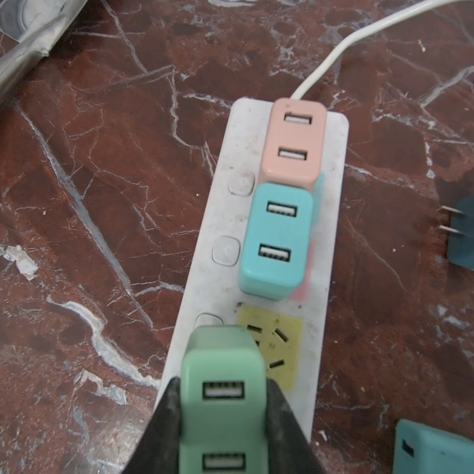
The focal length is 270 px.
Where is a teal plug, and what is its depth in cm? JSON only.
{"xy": [274, 239], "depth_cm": 10.8}
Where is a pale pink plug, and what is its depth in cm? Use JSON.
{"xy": [295, 143], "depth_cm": 11.8}
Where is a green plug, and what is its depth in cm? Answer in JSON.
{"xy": [221, 394], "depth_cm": 7.6}
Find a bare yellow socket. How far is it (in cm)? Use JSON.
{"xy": [273, 345], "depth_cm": 13.9}
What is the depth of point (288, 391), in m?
0.133
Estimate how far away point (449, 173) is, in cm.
19.1
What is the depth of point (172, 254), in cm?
18.8
